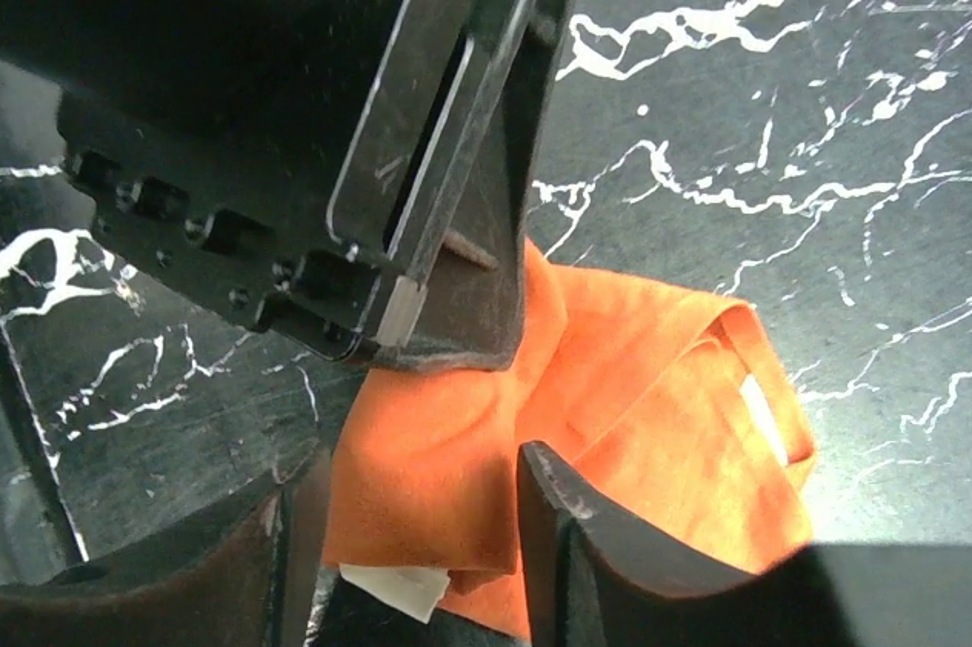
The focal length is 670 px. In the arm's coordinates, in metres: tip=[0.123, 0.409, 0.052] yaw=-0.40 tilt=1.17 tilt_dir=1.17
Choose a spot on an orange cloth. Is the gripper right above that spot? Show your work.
Orange cloth: pixel (642, 352)
Spot straight below the gripper: (419, 454)
Offset right in the picture ≈ 0.059 m
Offset up in the picture ≈ 0.030 m
Picture right, in the arm's axes = (cos(yaw), sin(yaw)) = (cos(-0.40), sin(-0.40)) = (0.921, -0.389)
Picture up, in the arm's axes = (-sin(yaw), cos(yaw)) = (0.389, 0.921)
Move = offset right · picture right + offset up · picture up = 0.059 · (0.921, -0.389) + 0.030 · (0.389, 0.921) = (0.066, 0.005) m
New position = tip + move = (0.123, 0.409) + (0.066, 0.005) = (0.189, 0.414) m
Length of the move = √(0.066² + 0.005²) = 0.066 m
Lined up (within 0.02 m)? 0.066 ≥ 0.02, so no
